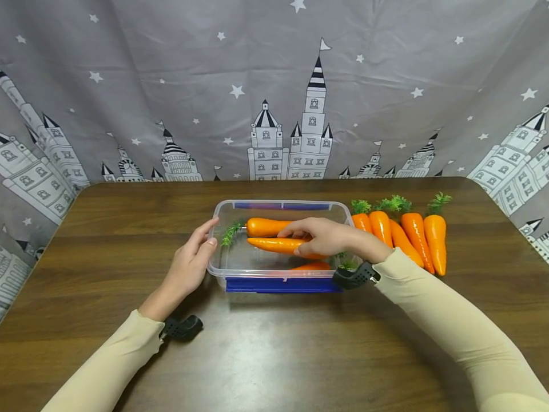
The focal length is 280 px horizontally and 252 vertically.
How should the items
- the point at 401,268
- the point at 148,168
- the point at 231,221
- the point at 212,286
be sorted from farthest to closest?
the point at 148,168 → the point at 231,221 → the point at 212,286 → the point at 401,268

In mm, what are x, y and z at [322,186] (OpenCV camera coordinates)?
(124, -56, 707)

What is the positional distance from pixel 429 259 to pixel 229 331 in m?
0.398

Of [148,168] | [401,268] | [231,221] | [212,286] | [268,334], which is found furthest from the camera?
[148,168]

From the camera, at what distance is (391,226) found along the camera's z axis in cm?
57.8

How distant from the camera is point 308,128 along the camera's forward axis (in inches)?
23.22

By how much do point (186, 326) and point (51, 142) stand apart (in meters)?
0.532

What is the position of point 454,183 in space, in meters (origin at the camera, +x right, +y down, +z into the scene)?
(0.479, -0.066, 0.728)

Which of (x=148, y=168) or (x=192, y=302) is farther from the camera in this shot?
(x=148, y=168)

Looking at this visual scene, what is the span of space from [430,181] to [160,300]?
2.346ft

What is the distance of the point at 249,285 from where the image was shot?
44.5 centimetres

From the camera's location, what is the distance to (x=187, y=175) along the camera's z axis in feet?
2.205

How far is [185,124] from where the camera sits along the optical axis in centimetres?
55.9

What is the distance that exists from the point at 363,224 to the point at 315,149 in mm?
216

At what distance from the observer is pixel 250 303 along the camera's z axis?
1.568 feet

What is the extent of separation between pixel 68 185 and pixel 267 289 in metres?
0.533

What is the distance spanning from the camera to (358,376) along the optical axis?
410 millimetres

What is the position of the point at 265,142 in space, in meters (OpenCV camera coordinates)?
(-0.020, -0.155, 0.602)

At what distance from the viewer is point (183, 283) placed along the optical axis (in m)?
0.408

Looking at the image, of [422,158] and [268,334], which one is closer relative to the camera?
[268,334]

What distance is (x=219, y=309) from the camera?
46.8 cm

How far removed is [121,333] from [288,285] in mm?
244

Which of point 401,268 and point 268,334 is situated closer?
point 401,268
